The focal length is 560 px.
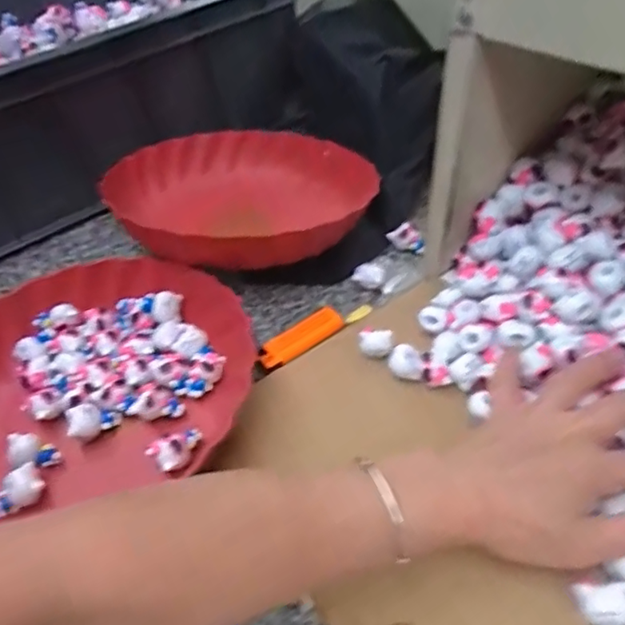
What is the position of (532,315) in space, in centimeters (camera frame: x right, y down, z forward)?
(15.7, 0.2, 40.1)

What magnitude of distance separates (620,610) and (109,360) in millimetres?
373

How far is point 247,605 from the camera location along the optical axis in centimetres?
25.1

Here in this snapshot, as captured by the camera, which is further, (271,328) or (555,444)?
(271,328)

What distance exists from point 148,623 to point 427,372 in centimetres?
24.4

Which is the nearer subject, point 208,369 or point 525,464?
point 525,464

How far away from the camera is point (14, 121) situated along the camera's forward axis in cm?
51.3

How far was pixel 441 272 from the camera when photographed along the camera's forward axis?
0.481 meters

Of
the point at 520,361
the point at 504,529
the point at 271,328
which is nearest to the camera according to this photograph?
the point at 504,529

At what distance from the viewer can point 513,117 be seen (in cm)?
44.4

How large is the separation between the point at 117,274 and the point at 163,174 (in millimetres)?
149

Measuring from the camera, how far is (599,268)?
1.303ft

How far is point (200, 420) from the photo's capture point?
42.5 centimetres

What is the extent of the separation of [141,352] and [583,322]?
1.092 ft

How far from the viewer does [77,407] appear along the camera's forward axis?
0.416 metres

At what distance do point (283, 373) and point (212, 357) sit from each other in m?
0.056

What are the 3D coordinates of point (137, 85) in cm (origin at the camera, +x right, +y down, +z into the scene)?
(-17.7, -22.9, 56.9)

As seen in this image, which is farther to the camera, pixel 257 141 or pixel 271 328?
pixel 257 141

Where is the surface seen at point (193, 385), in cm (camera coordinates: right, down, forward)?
(-9.0, 5.6, 42.9)

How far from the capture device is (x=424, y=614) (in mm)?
312

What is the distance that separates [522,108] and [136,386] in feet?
1.211

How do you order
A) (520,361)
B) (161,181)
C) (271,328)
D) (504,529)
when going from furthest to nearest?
(161,181) → (271,328) → (520,361) → (504,529)

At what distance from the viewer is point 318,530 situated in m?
0.267
